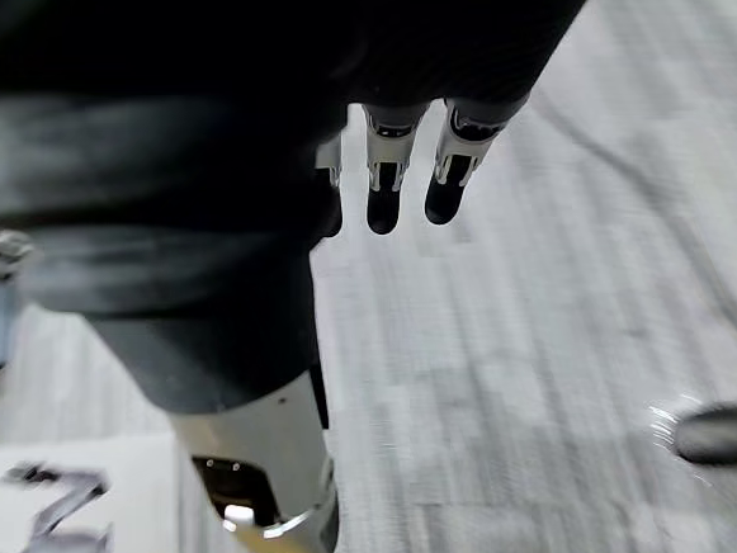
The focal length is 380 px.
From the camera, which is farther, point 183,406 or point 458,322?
point 458,322

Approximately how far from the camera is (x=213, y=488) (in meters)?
0.073

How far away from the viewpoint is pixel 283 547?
84 mm

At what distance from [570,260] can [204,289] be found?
0.658 metres

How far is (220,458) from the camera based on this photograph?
0.224 feet

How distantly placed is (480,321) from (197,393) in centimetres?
60.7

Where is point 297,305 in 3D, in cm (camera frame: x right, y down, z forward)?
(-1.2, 0.5, 6.4)

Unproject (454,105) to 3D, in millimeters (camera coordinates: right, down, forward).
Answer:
(22, -44, 101)

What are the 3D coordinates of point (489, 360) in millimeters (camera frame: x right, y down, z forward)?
(192, 134, 607)

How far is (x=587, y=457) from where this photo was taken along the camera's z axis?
1.730 feet

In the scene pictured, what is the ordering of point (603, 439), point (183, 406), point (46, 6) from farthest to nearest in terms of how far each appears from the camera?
point (603, 439) > point (183, 406) > point (46, 6)

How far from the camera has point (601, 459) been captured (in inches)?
20.55

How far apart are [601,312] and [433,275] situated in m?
0.260

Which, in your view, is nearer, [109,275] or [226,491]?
[109,275]

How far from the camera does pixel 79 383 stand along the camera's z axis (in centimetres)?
136.7

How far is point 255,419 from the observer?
0.066 metres

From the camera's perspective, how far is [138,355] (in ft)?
0.194

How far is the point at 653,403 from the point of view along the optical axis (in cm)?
52.3

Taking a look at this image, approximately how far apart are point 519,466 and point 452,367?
168 millimetres

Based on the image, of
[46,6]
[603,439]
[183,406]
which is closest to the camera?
[46,6]

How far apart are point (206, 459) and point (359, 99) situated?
2.79 inches

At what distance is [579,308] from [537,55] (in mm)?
604

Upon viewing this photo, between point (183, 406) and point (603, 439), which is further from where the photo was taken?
point (603, 439)
